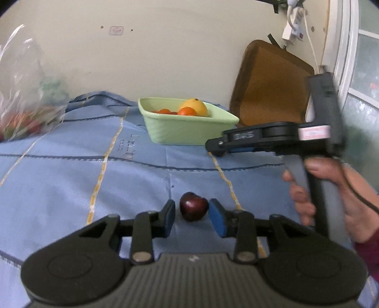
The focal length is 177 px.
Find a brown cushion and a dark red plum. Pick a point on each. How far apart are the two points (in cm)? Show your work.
Brown cushion: pixel (270, 85), depth ≈ 47.9 cm
Dark red plum: pixel (193, 209), depth ≈ 14.7 cm
Gap in the image plane ≈ 36.9 cm
Depth gap = 47.9 - 14.7 = 33.2 cm
Distance = √(gap in the image plane² + depth gap²) = √(36.9² + 33.2²) = 49.6 cm
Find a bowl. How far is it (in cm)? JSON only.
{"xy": [189, 132], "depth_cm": 27.2}
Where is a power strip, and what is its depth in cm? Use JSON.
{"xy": [293, 28], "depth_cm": 33.9}
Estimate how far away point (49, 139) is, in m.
0.23
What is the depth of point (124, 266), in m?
0.05
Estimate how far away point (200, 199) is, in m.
0.15
